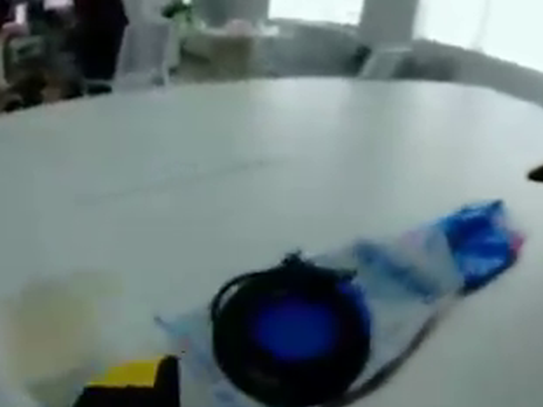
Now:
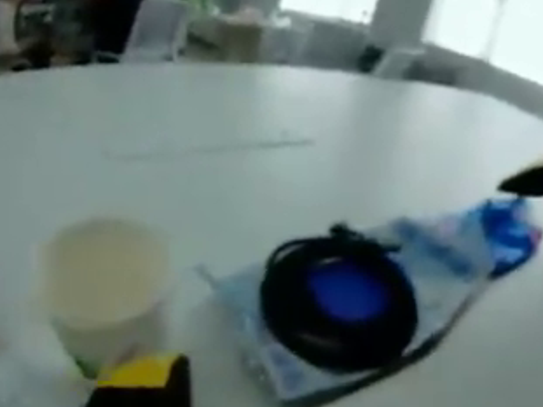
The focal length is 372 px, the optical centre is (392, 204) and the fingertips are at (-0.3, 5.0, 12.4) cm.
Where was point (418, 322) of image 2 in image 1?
[370, 353]
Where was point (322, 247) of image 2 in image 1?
[271, 280]
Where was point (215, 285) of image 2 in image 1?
[168, 328]
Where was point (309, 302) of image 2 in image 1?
[255, 339]
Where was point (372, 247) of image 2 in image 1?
[324, 276]
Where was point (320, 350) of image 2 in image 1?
[266, 387]
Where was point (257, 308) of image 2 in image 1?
[209, 345]
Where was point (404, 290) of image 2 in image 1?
[356, 320]
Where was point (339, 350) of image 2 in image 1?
[281, 388]
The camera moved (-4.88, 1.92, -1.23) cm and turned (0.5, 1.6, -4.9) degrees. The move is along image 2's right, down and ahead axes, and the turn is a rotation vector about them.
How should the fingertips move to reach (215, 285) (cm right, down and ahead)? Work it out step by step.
In image 1: (168, 328)
Lens distortion: too large to triangulate
Estimated depth ~ 20.7 cm
Right of the camera ~ -10.9 cm
Down from the camera ~ 5.0 cm
From the fingertips = (right, down, depth) - fingertips = (-10.9, 5.0, 20.7) - (-0.3, 5.0, 12.4) = (-10.6, 0.0, 8.3) cm
Between the fingers? no
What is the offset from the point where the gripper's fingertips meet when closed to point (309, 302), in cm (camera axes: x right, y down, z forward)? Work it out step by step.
In image 1: (255, 339)
Lens distortion: too large to triangulate
Estimated depth ~ 22.7 cm
Right of the camera ~ -5.3 cm
Down from the camera ~ 6.3 cm
From the fingertips = (right, down, depth) - fingertips = (-5.3, 6.3, 22.7) - (-0.3, 5.0, 12.4) = (-5.0, 1.3, 10.3) cm
Between the fingers? no
